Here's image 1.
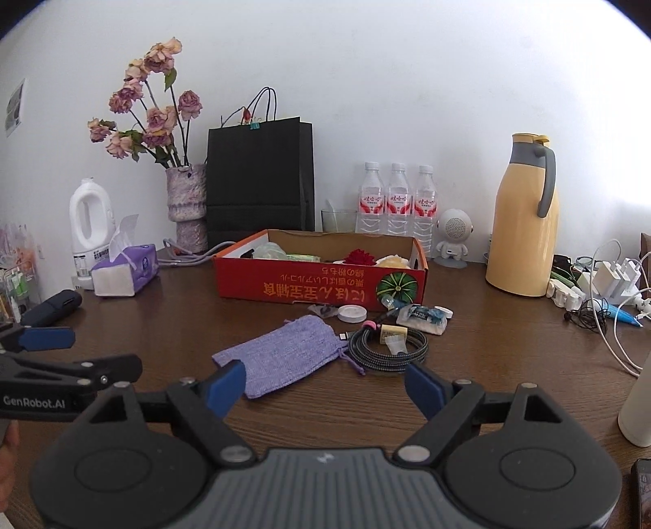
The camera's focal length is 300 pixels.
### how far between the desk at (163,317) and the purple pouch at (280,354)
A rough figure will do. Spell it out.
Nine inches

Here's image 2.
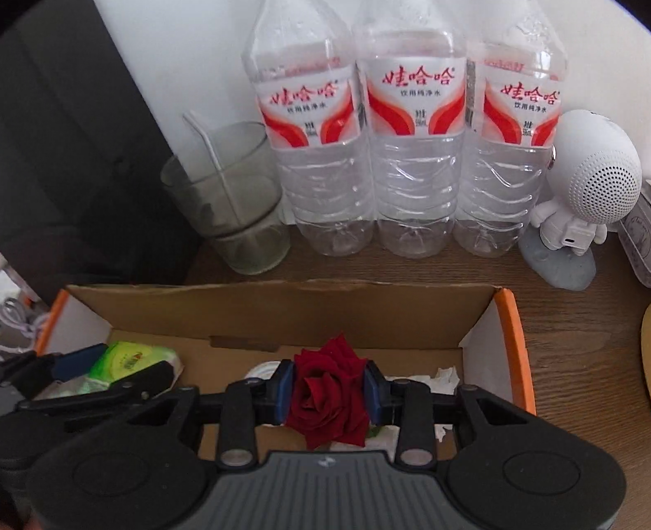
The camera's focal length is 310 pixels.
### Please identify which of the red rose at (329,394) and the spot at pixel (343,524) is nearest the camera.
The spot at pixel (343,524)

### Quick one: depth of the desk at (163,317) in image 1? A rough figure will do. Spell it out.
Sixteen inches

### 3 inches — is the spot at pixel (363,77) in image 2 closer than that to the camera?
No

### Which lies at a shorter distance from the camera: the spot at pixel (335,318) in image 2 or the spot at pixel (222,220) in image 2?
The spot at pixel (335,318) in image 2

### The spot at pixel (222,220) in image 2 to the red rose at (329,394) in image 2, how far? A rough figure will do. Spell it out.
Six inches

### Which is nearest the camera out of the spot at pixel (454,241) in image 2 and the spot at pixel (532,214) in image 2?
The spot at pixel (532,214) in image 2

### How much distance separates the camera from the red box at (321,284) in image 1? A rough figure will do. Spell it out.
Seventeen inches

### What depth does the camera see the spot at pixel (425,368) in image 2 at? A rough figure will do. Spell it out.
Seven inches

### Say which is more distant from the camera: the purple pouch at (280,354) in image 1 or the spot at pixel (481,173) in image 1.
The spot at pixel (481,173) in image 1

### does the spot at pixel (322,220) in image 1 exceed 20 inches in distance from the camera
Yes

